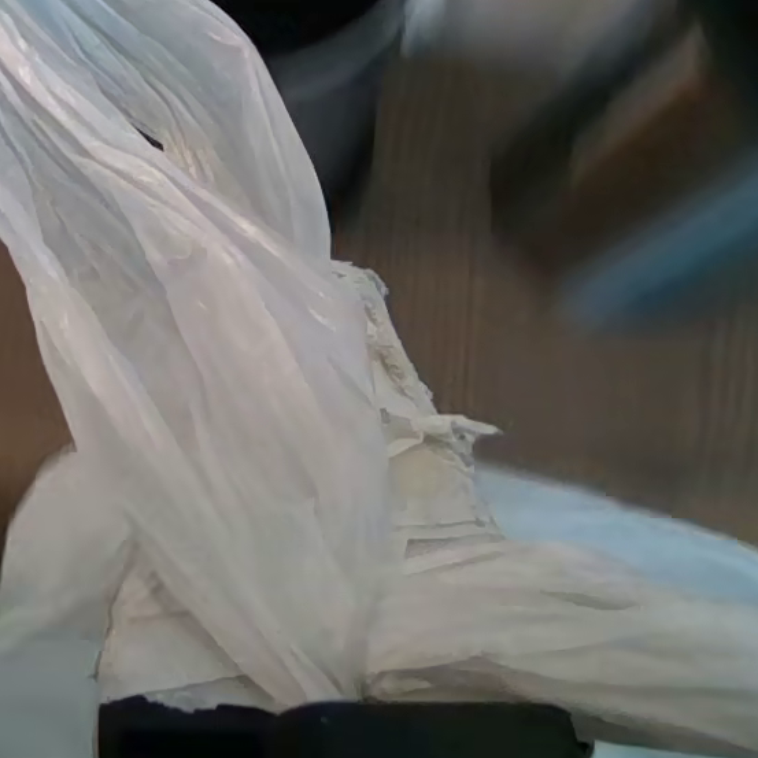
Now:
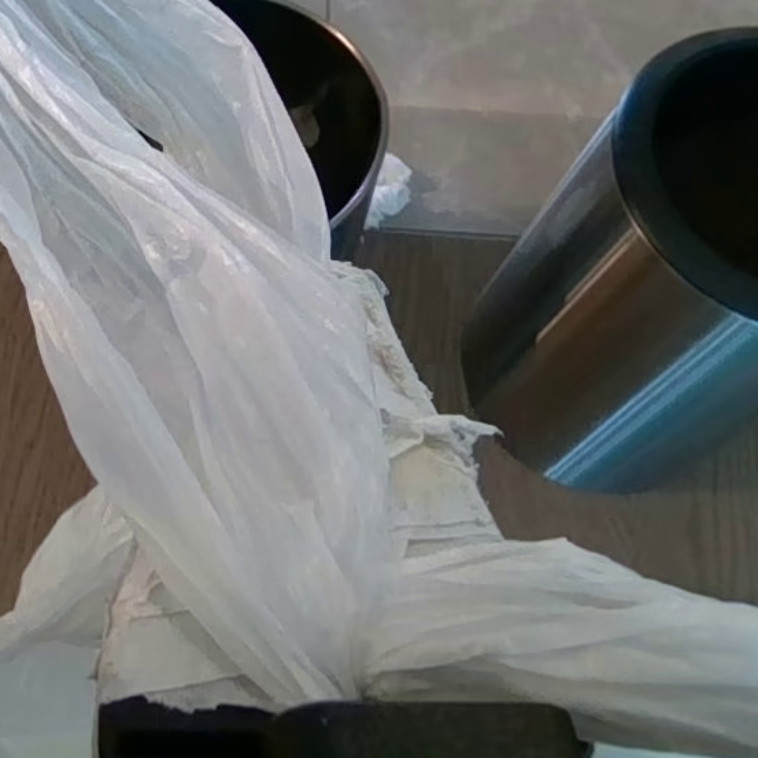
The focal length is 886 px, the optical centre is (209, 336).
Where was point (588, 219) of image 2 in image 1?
[644, 48]
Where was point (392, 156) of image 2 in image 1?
out of view
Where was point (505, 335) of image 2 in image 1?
[537, 154]
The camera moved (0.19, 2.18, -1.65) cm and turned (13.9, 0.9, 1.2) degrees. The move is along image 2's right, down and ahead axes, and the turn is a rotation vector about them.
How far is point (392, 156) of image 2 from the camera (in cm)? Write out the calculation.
Same point in image 1: out of view, so can't triangulate
Depth by eye ~ 85.7 cm
